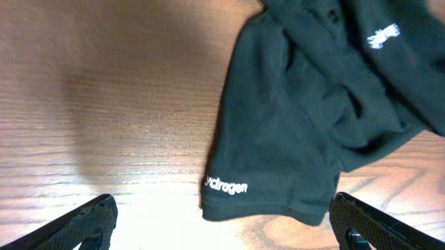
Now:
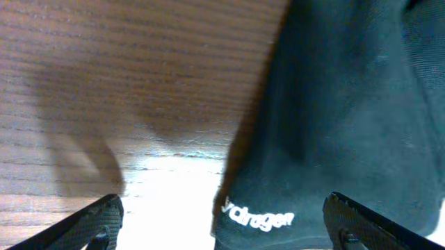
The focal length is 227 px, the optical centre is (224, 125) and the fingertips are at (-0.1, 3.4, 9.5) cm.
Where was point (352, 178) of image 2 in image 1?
[277, 160]
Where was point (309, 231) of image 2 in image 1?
[258, 197]
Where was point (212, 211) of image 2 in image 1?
[199, 190]
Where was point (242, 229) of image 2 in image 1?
[217, 192]
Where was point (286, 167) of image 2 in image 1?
[238, 156]
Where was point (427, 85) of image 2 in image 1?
[304, 105]
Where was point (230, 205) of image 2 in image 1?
[209, 179]
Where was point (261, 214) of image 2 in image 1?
[228, 183]
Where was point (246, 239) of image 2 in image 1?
[220, 198]
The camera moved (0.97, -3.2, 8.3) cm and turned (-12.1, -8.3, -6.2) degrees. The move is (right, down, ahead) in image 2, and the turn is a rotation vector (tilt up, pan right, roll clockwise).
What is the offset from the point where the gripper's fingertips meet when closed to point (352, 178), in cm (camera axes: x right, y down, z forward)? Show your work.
Match in image 1: (277, 160)
Lens distortion: small
Without the rotation = (277, 160) rotated by (12.1, 8.3, 6.2) degrees = (311, 120)
Parallax in y = 120 − 178 = -58 px
Pixels from centre = 120 − 125 = -5 px
Depth = (focal length × move down − pixels from centre × move ahead) / parallax = (227 × (-3.2) − (-5) × 8.3) / (-58) = (-726.4 − (-41.5)) / (-58) = -684.9 / (-58) = 11.8 cm
Right of the camera ≈ 6.8 cm
Down from the camera ≈ 2.8 cm
Offset = (right, down, depth) − fingertips = (6.8, 2.8, 11.8) − (-0.1, 3.4, 9.5) = (6.9, -0.6, 2.3) cm
Between the fingers? no
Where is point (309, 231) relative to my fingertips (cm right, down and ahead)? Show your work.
Match in image 1: (258, 197)
Lens distortion: small
Without the rotation = (258, 197) rotated by (12.1, 8.3, 6.2) degrees = (285, 153)
Parallax in y = 153 − 231 = -78 px
Pixels from centre = 153 − 125 = 28 px
Depth = (focal length × move down − pixels from centre × move ahead) / parallax = (227 × (-3.2) − 28 × 8.3) / (-78) = (-726.4 − 232.4) / (-78) = -958.8 / (-78) = 12.3 cm
Right of the camera = (x − centre x) × depth / focal length = (309 − 224) × 12.3 / 227 = 4.6 cm
Down from the camera = (y − centre y) × depth / focal length = (231 − 125) × 12.3 / 227 = 5.7 cm
Offset = (right, down, depth) − fingertips = (4.6, 5.7, 12.3) − (-0.1, 3.4, 9.5) = (4.7, 2.3, 2.8) cm
Between the fingers? no
